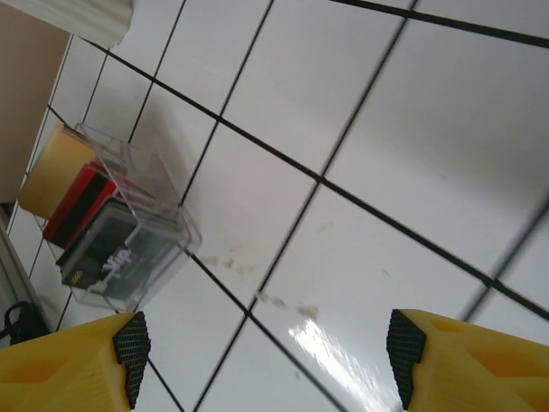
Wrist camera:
<question>The card box @ <124, 222>: how far in front of the fingers, along the direction the hand points in centimeters? Round it. Just the number.</question>
<answer>15</answer>
<question>Tell me the sideways offset of the card box @ <124, 222> relative to the end effector. (Unit: centimeters) Round it.</question>
<answer>left by 10</answer>
